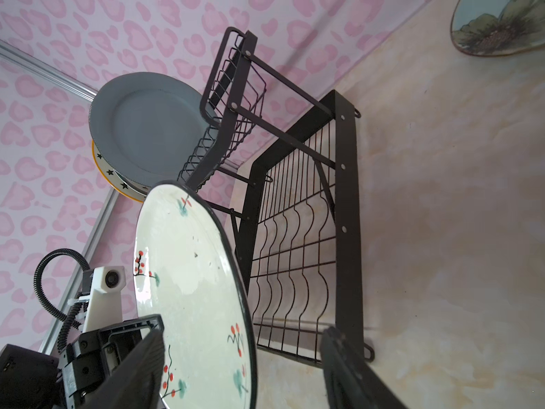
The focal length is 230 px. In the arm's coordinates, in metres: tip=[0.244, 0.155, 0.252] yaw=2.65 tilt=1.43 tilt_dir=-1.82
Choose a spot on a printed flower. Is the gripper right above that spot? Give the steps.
Printed flower: pixel (484, 41)
Where the gripper would land: (509, 400)
Error right in the picture ≈ 0.189 m (measured in the arm's xy plane; from this camera angle, the point appears left of the landing spot)
Error up in the picture ≈ 0.281 m
Picture right, in the arm's axes = (cos(yaw), sin(yaw)) = (cos(2.65), sin(2.65)) = (-0.882, 0.472)
Picture up, in the arm's axes = (-sin(yaw), cos(yaw)) = (-0.472, -0.882)
Move = error right × picture right + error up × picture up = 0.189 × (-0.882, 0.472) + 0.281 × (-0.472, -0.882) = (-0.299, -0.159) m
New position = tip + move = (0.244, 0.155) + (-0.299, -0.159) = (-0.055, -0.004) m
Distance to move = √((-0.299)² + (-0.159)²) = 0.339 m
Lined up (within 0.02 m)? 0.339 ≥ 0.02, so no
